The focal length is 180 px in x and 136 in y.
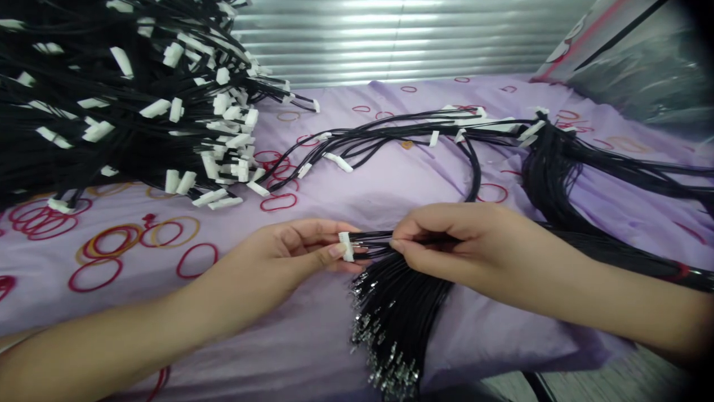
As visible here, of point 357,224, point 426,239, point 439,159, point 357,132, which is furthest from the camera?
point 357,132

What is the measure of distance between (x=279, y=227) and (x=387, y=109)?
0.35 metres

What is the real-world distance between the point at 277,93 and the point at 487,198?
1.181 feet

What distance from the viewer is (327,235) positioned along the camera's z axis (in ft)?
0.51

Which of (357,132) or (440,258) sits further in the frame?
(357,132)

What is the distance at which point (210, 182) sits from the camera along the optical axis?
19.2 cm

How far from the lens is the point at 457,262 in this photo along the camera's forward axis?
0.11 metres

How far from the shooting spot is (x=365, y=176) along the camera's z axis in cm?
23.0

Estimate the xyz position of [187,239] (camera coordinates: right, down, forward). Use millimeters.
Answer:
(-170, 52, 165)

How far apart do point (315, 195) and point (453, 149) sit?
22.7 cm

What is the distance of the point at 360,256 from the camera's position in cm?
14.8

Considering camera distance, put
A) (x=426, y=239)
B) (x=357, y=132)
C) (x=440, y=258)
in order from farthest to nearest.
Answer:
(x=357, y=132), (x=426, y=239), (x=440, y=258)

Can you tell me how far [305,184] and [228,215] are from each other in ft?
0.32

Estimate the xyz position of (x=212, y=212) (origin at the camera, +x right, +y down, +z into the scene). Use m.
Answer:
(-0.160, 0.018, 0.184)

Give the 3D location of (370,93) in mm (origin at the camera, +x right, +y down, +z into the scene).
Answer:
(27, -311, 387)

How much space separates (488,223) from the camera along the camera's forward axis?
0.315ft

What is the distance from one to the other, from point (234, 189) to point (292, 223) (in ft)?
0.43

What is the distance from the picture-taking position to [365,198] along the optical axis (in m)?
0.21

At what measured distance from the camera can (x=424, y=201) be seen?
211 millimetres

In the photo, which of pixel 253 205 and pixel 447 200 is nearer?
pixel 253 205

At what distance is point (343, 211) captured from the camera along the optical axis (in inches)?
7.64

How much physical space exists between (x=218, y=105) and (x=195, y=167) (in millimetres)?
95

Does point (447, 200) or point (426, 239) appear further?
point (447, 200)
